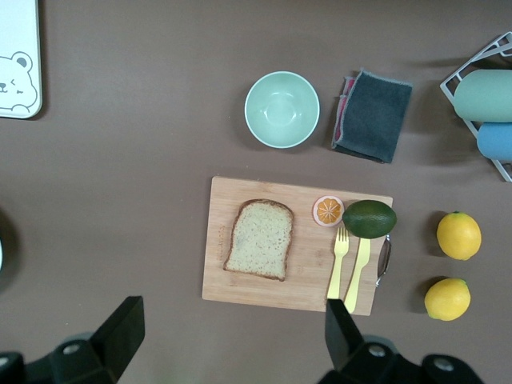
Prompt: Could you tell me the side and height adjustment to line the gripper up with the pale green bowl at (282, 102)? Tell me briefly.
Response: Roughly 2 inches right and 7 inches up.

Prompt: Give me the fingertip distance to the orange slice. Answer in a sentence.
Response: I estimate 16 inches.

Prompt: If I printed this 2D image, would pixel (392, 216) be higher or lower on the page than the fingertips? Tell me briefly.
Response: In the 2D image, pixel (392, 216) appears higher than the fingertips.

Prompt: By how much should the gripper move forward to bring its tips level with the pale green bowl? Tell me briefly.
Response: Something like 15 inches.

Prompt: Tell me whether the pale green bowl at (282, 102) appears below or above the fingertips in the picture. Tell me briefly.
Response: The pale green bowl at (282, 102) appears above the fingertips in the picture.

